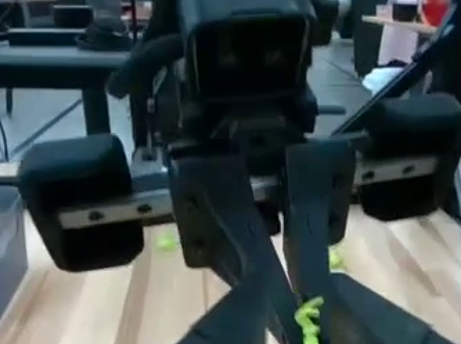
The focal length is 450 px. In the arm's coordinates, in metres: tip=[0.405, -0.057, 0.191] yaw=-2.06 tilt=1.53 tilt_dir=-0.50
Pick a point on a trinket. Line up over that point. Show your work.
Trinket: at (310, 333)
Going straight down, the gripper lands: below the picture
Error right in the picture: about 0.008 m
Error up in the picture: about 0.021 m
Picture right, in the arm's axes = (cos(yaw), sin(yaw)) = (cos(-2.06), sin(-2.06)) = (-0.470, -0.883)
Picture up, in the arm's axes = (-sin(yaw), cos(yaw)) = (0.883, -0.470)
Move = error right * picture right + error up * picture up = 0.008 * (-0.470, -0.883) + 0.021 * (0.883, -0.470) = (0.015, -0.017) m
Target = tip + move = (0.405, -0.057) + (0.015, -0.017) = (0.420, -0.074) m
Distance to move = sqrt(0.015^2 + (-0.017)^2) = 0.023 m
Lined up before the move (within 0.02 m)? 0.023 >= 0.02, so no
